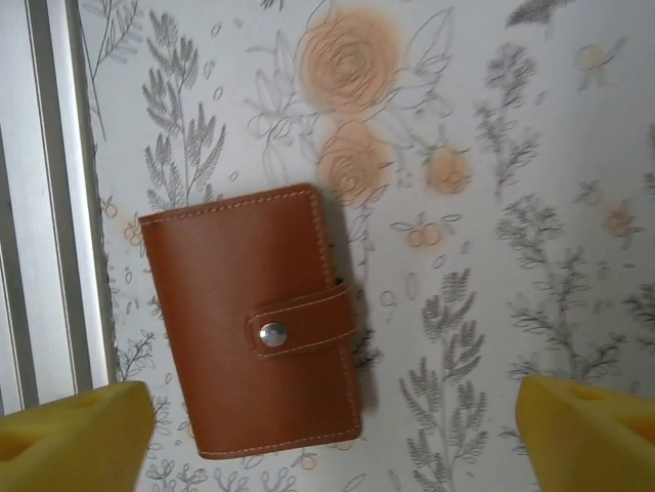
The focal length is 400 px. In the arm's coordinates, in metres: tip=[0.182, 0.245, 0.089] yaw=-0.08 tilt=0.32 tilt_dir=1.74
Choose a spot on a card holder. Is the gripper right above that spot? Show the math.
Card holder: pixel (235, 277)
Where the gripper would land: (346, 319)
Offset right in the image: about -0.042 m
Offset up in the image: about 0.018 m
Image right, in the arm's axes = (cos(yaw), sin(yaw)) = (cos(-0.08), sin(-0.08)) = (0.997, -0.080)
Image up, in the arm's axes = (-sin(yaw), cos(yaw)) = (0.080, 0.997)
Move = offset right * image right + offset up * image up = -0.042 * (0.997, -0.080) + 0.018 * (0.080, 0.997) = (-0.040, 0.021) m
New position = tip + move = (0.182, 0.245) + (-0.040, 0.021) = (0.142, 0.266) m
Distance to move = sqrt((-0.040)^2 + 0.021^2) = 0.045 m
Lined up (within 0.02 m)? 0.045 >= 0.02, so no
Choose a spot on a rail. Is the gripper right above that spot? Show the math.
Rail: pixel (51, 205)
Where the gripper would land: (346, 319)
Offset right in the image: about -0.133 m
Offset up in the image: about 0.047 m
Image right, in the arm's axes = (cos(yaw), sin(yaw)) = (cos(-0.08), sin(-0.08)) = (0.997, -0.080)
Image up, in the arm's axes = (-sin(yaw), cos(yaw)) = (0.080, 0.997)
Move = offset right * image right + offset up * image up = -0.133 * (0.997, -0.080) + 0.047 * (0.080, 0.997) = (-0.129, 0.057) m
New position = tip + move = (0.182, 0.245) + (-0.129, 0.057) = (0.053, 0.302) m
Distance to move = sqrt((-0.129)^2 + 0.057^2) = 0.141 m
Lined up (within 0.02 m)? 0.141 >= 0.02, so no
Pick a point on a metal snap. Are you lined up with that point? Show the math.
Metal snap: pixel (273, 332)
Where the gripper would land: (346, 319)
Offset right in the image: about -0.027 m
Offset up in the image: about -0.003 m
Image right, in the arm's axes = (cos(yaw), sin(yaw)) = (cos(-0.08), sin(-0.08)) = (0.997, -0.080)
Image up, in the arm's axes = (-sin(yaw), cos(yaw)) = (0.080, 0.997)
Move = offset right * image right + offset up * image up = -0.027 * (0.997, -0.080) + (-0.003) * (0.080, 0.997) = (-0.027, -0.001) m
New position = tip + move = (0.182, 0.245) + (-0.027, -0.001) = (0.155, 0.244) m
Distance to move = sqrt((-0.027)^2 + (-0.001)^2) = 0.027 m
Lined up (within 0.02 m)? 0.027 >= 0.02, so no
